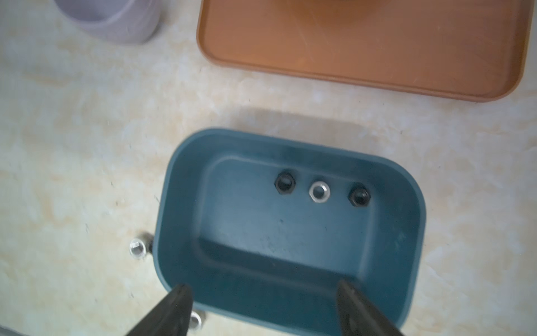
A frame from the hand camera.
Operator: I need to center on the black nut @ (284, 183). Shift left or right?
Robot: Right, that's it.
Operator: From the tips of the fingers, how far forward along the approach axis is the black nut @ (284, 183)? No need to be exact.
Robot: 15 centimeters or so.
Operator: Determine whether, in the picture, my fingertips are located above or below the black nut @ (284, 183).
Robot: In the picture, the fingertips are below the black nut @ (284, 183).
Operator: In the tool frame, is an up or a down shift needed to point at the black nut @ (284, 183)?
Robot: Shift down.
